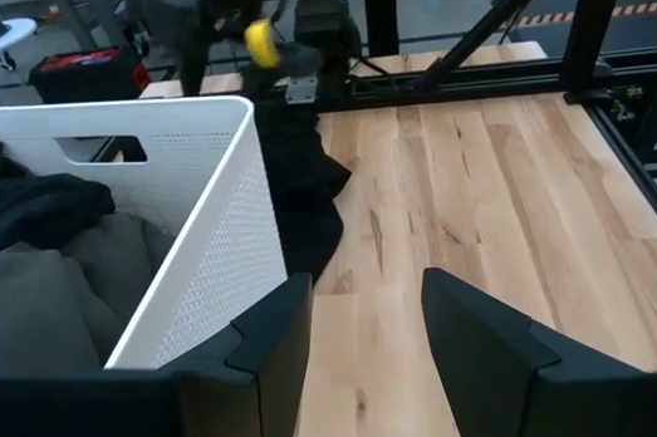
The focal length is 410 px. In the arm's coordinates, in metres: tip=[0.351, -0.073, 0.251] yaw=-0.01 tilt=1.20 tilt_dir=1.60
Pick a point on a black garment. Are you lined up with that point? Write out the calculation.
Black garment: pixel (1, 210)
Spot straight below the gripper: below the image
Offset right in the image ≈ -0.230 m
Offset up in the image ≈ 0.128 m
Image right, in the arm's axes = (cos(yaw), sin(yaw)) = (cos(-0.01), sin(-0.01)) = (1.000, -0.010)
Image up, in the arm's axes = (-sin(yaw), cos(yaw)) = (0.010, 1.000)
Move = offset right × image right + offset up × image up = -0.230 × (1.000, -0.010) + 0.128 × (0.010, 1.000) = (-0.229, 0.130) m
New position = tip + move = (0.351, -0.073) + (-0.229, 0.130) = (0.122, 0.057) m
Length of the move = √((-0.229)² + 0.130²) = 0.263 m
Lined up (within 0.02 m)? 0.263 ≥ 0.02, so no
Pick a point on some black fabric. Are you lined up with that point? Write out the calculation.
Black fabric: pixel (307, 177)
Spot straight below the gripper: below the image
Offset right in the image ≈ -0.065 m
Offset up in the image ≈ 0.326 m
Image right, in the arm's axes = (cos(yaw), sin(yaw)) = (cos(-0.01), sin(-0.01)) = (1.000, -0.010)
Image up, in the arm's axes = (-sin(yaw), cos(yaw)) = (0.010, 1.000)
Move = offset right × image right + offset up × image up = -0.065 × (1.000, -0.010) + 0.326 × (0.010, 1.000) = (-0.062, 0.327) m
New position = tip + move = (0.351, -0.073) + (-0.062, 0.327) = (0.289, 0.254) m
Length of the move = √((-0.062)² + 0.327²) = 0.333 m
Lined up (within 0.02 m)? 0.333 ≥ 0.02, so no
